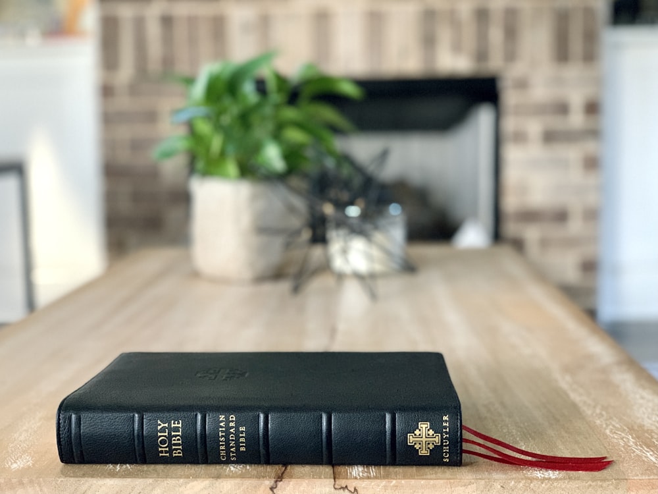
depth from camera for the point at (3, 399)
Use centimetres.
Close to 75.5 cm.
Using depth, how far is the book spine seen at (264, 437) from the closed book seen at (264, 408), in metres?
I'd say 0.017 m.
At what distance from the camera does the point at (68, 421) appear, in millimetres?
It's roughly 670 mm from the lens.
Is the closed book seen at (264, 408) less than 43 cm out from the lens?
nope
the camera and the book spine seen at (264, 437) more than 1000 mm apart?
nope
